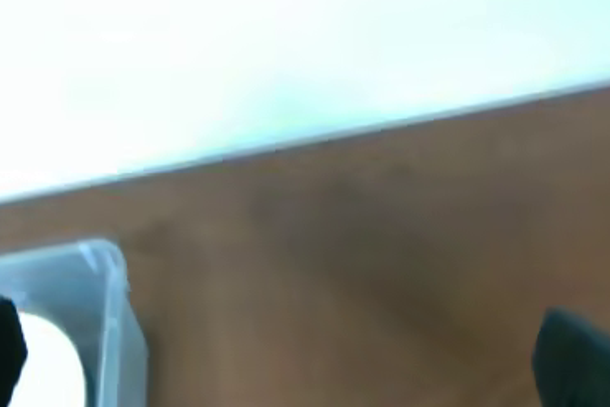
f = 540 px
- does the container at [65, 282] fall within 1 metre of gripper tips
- yes
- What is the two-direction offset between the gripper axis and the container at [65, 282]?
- 172 mm left, 211 mm down
